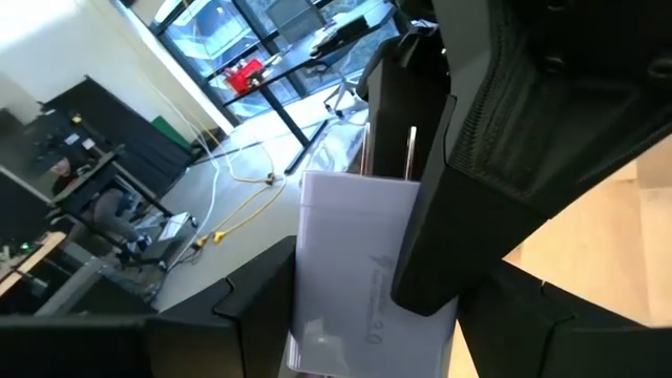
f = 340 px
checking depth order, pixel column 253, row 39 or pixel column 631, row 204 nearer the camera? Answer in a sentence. Of pixel column 253, row 39 and pixel column 631, row 204, the one in front from the camera's view is pixel column 631, row 204.
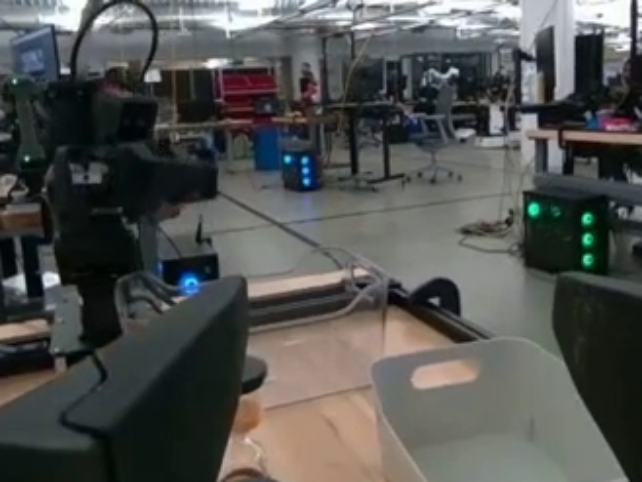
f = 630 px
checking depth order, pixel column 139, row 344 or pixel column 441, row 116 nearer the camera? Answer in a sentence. Of pixel column 139, row 344 and pixel column 441, row 116, the one in front from the camera's view is pixel column 139, row 344.
